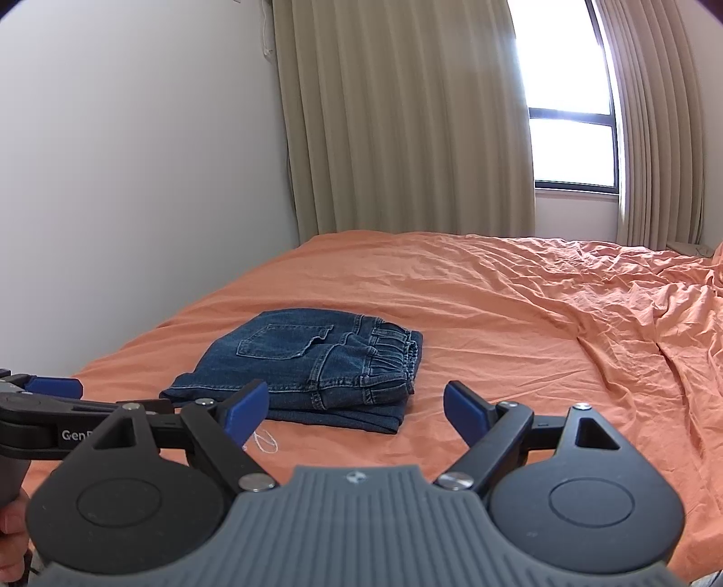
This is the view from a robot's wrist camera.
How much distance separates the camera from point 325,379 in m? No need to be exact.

~0.40 m

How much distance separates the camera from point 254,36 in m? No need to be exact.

~1.52 m

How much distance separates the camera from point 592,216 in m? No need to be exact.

~1.52 m

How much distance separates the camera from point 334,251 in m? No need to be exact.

~1.11 m

